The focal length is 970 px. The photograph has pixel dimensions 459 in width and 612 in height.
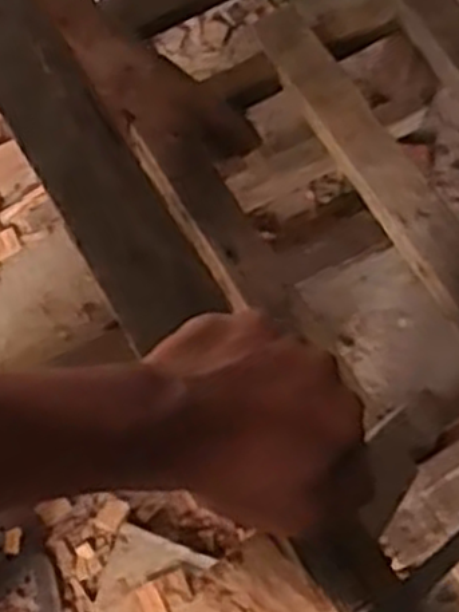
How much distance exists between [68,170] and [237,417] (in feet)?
0.537

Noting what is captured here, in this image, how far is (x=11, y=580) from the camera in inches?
50.43

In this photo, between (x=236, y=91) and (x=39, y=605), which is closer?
(x=236, y=91)

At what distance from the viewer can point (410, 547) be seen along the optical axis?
2.564 feet

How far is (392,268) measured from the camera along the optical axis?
1.440 meters

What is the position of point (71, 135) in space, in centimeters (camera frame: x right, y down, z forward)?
(-8.2, -8.9, 50.0)

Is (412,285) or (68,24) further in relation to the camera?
(412,285)

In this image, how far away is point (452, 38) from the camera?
3.838 feet

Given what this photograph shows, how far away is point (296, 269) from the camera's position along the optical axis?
1.396m

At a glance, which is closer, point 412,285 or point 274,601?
point 274,601

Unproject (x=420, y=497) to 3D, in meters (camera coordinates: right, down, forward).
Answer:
(0.144, 0.145, 0.781)

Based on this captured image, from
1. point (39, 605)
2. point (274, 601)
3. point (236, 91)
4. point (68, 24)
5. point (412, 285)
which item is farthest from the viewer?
point (412, 285)

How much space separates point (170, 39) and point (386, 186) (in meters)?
0.580

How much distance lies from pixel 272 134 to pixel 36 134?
3.294 ft

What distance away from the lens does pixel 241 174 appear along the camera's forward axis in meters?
1.426

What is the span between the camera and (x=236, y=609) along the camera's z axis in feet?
1.502

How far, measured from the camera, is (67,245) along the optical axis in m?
1.413

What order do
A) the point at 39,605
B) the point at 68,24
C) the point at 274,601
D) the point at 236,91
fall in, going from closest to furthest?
1. the point at 274,601
2. the point at 68,24
3. the point at 236,91
4. the point at 39,605

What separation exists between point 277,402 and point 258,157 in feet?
3.459

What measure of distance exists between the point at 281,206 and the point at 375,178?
0.371 meters

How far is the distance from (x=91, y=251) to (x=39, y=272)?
3.095 feet

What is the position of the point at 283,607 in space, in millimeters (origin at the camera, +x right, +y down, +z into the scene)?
(23, 134, 454)

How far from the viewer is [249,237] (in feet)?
3.570
